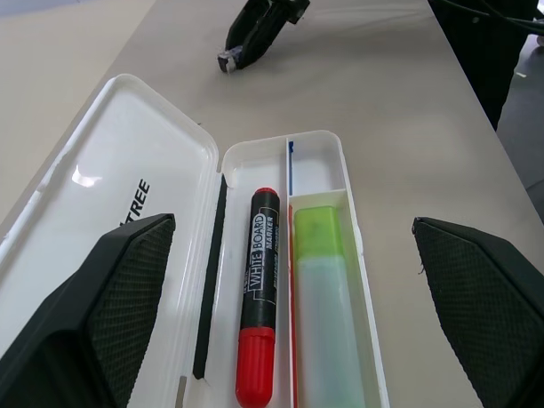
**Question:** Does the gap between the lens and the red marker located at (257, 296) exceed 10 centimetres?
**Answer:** Yes.

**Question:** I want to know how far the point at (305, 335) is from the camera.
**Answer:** 17.4 centimetres.

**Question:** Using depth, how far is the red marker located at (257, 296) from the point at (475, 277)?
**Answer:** 12.5 centimetres.

